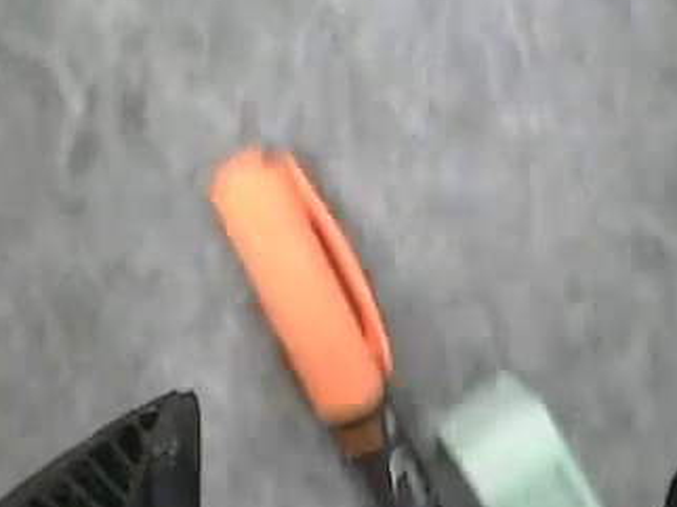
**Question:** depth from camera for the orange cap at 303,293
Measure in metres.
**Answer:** 0.145 m

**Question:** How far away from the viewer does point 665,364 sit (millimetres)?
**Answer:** 171 mm

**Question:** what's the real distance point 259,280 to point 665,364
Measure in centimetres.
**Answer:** 7.6 cm

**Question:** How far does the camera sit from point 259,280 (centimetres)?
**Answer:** 14.6 cm

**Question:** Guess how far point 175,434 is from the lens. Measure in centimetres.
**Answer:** 11.6 cm

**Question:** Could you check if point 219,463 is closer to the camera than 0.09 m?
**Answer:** no

